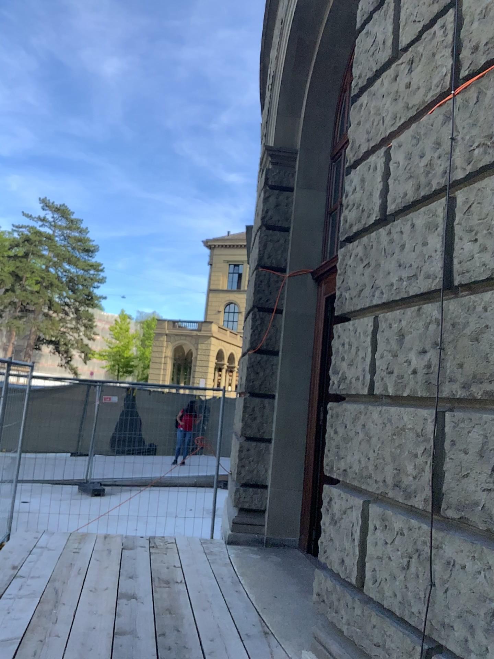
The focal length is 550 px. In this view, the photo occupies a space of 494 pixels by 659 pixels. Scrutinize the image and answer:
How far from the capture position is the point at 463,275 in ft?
8.01

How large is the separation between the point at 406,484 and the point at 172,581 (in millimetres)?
2774

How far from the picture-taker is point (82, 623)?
3.69 meters

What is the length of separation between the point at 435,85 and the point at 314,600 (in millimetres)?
3018

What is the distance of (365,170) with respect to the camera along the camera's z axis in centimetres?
346

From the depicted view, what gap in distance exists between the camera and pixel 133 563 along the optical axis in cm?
497

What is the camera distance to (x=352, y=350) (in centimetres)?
330

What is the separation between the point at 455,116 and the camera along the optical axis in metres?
2.64

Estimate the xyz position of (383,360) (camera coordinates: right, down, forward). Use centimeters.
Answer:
(74, 20, 296)

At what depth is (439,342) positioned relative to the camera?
252cm

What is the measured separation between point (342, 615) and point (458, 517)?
3.68ft

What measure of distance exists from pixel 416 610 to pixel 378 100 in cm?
281

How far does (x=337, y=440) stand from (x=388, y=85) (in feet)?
7.10

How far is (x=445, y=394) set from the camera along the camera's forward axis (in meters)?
2.44

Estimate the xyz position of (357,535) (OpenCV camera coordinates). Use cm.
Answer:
(60, 114, 296)

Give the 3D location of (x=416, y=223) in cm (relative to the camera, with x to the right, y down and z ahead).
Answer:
(88, -51, 284)

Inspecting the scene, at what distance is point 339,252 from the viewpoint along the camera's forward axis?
3.60m
